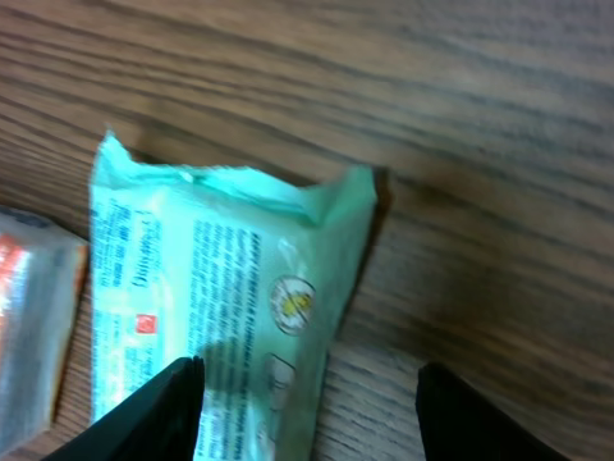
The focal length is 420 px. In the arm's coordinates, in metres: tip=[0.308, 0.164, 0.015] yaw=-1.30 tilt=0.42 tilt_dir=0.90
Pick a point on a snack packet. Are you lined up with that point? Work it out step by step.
Snack packet: at (227, 247)
Going straight down, the gripper lands at: (318, 369)
Error right in the image: about -0.020 m
Error up in the image: about 0.030 m
Image right, in the arm's axes = (cos(yaw), sin(yaw)) = (cos(-1.30), sin(-1.30)) = (0.267, -0.964)
Image up, in the arm's axes = (-sin(yaw), cos(yaw)) = (0.964, 0.267)
Move = error right * image right + error up * image up = -0.020 * (0.267, -0.964) + 0.030 * (0.964, 0.267) = (0.024, 0.027) m
New position = tip + move = (0.308, 0.164) + (0.024, 0.027) = (0.332, 0.191) m
Length of the move = sqrt(0.024^2 + 0.027^2) = 0.036 m
Lined up (within 0.02 m)? 0.036 >= 0.02, so no
